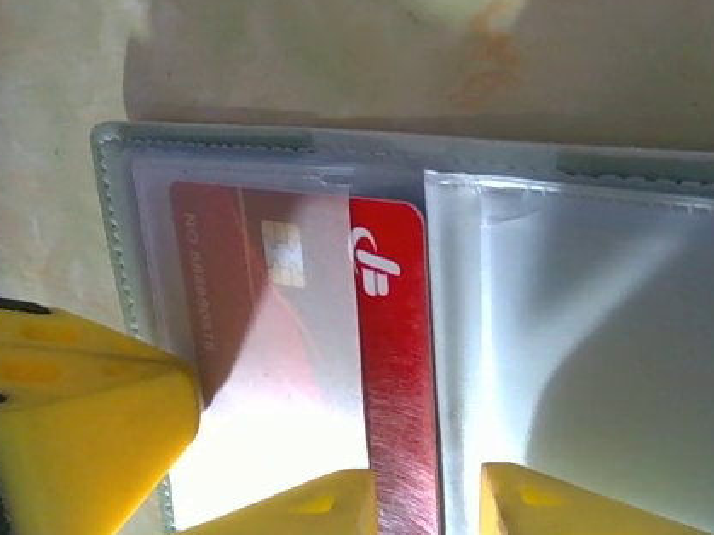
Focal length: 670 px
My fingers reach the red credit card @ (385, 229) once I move 0.6 cm to the left, 3.3 cm up and 1.8 cm forward.
